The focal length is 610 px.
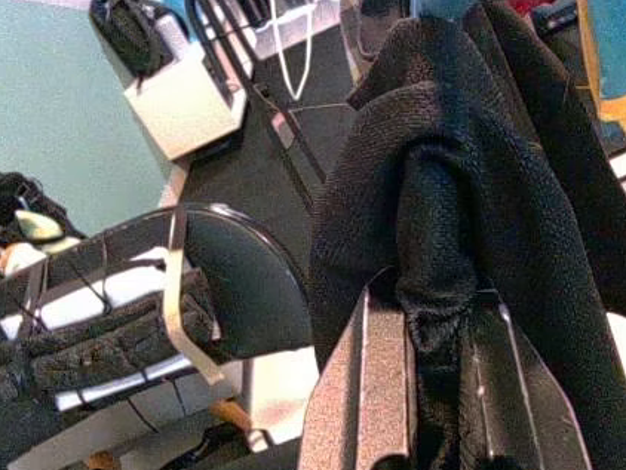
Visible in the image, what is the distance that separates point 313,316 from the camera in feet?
0.375

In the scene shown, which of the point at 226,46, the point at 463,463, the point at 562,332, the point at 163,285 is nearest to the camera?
the point at 463,463

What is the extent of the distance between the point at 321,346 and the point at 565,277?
0.153 feet

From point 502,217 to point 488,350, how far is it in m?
0.023

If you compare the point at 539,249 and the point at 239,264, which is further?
the point at 239,264

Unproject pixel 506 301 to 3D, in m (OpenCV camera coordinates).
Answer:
(0.031, 0.011, 0.094)

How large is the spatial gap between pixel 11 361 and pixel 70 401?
7.1cm

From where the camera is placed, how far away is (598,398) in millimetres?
101

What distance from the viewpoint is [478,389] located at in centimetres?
7.4

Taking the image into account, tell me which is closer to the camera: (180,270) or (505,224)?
(505,224)

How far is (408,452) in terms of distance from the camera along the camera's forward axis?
0.067 metres

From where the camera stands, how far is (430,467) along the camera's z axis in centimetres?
7.9

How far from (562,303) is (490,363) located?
0.027 metres

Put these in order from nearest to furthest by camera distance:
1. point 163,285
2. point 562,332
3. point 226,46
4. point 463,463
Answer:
point 463,463 → point 562,332 → point 163,285 → point 226,46

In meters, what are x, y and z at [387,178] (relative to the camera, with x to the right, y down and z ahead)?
(0.012, -0.009, 0.092)

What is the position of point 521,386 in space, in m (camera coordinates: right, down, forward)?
(0.025, 0.018, 0.071)

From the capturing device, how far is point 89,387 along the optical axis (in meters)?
0.645

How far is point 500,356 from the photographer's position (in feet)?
0.252

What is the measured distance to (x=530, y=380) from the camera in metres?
0.075

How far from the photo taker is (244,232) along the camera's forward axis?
639mm

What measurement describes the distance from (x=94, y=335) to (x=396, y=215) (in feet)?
1.939

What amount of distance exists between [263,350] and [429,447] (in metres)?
0.586

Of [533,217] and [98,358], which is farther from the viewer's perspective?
[98,358]
